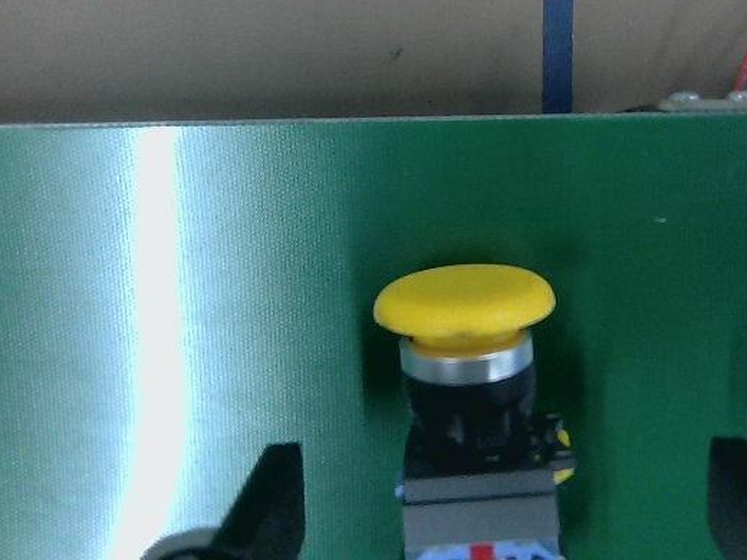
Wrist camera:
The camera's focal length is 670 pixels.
Where is the yellow-capped button vertically relative to where my hand is pointing, in the wrist camera image?
Answer: 39 mm up
Relative to my fingertips, how far to the side is the yellow-capped button?
Answer: 9 mm left
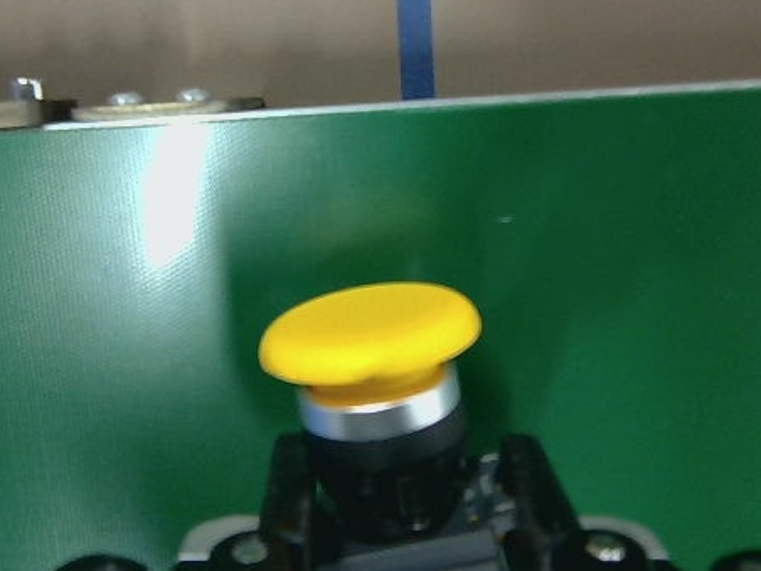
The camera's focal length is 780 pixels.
Where is the yellow-capped button located at x=371, y=336 vertically relative to where my hand is pointing, in the wrist camera image?
Answer: 35 mm up
Relative to my fingertips, how far to the side is the yellow-capped button located at x=371, y=336?
Answer: 10 mm left
